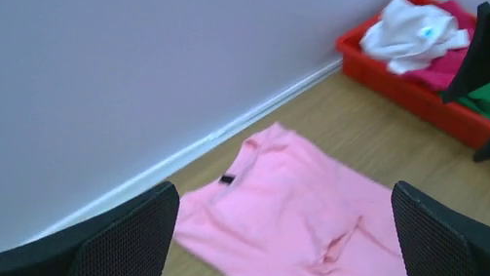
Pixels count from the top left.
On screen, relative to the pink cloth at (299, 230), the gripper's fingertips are higher.
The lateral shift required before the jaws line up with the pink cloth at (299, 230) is 8 mm to the right.
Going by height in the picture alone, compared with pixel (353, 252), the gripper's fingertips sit higher.
